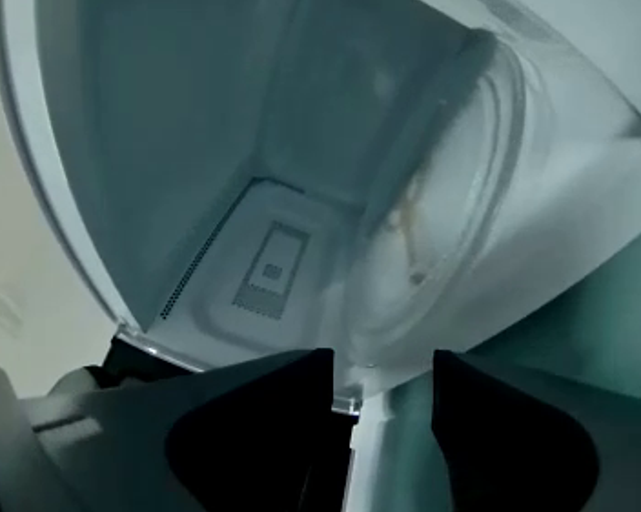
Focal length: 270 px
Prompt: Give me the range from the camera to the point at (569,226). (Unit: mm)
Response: Its depth is about 65 mm.

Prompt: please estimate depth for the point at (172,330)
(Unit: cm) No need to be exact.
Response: The point at (172,330) sits about 24 cm away.

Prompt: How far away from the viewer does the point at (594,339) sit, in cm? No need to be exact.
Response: It's roughly 7 cm from the lens.

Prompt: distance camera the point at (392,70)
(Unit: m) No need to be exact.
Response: Roughly 0.25 m from the viewpoint.

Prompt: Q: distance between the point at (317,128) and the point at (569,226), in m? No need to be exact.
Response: That's roughly 0.31 m.

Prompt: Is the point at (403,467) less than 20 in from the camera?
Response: Yes.

